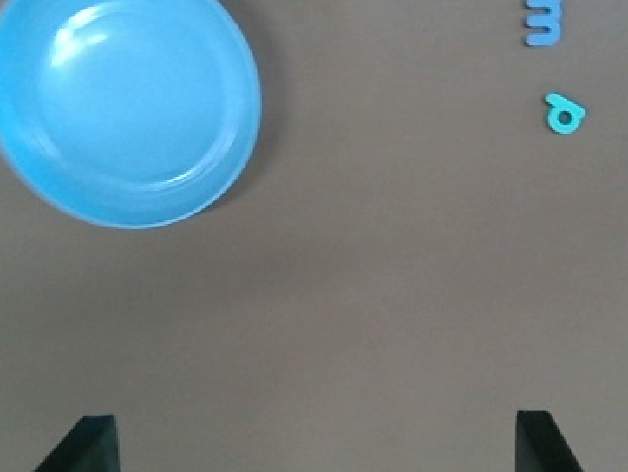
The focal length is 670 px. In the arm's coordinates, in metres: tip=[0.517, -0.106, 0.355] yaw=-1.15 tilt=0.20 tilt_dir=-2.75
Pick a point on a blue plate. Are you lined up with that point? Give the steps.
Blue plate: at (120, 85)
Spot straight below the gripper: (351, 118)
Offset right in the picture ≈ -0.171 m
Offset up in the picture ≈ 0.029 m
Picture right, in the arm's axes = (cos(yaw), sin(yaw)) = (cos(-1.15), sin(-1.15)) = (0.408, -0.913)
Picture up, in the arm's axes = (-sin(yaw), cos(yaw)) = (0.913, 0.408)
Move = offset right × picture right + offset up × picture up = -0.171 × (0.408, -0.913) + 0.029 × (0.913, 0.408) = (-0.043, 0.168) m
Target = tip + move = (0.517, -0.106) + (-0.043, 0.168) = (0.474, 0.062) m
Length of the move = √((-0.043)² + 0.168²) = 0.173 m
Lined up (within 0.02 m)? 0.173 ≥ 0.02, so no
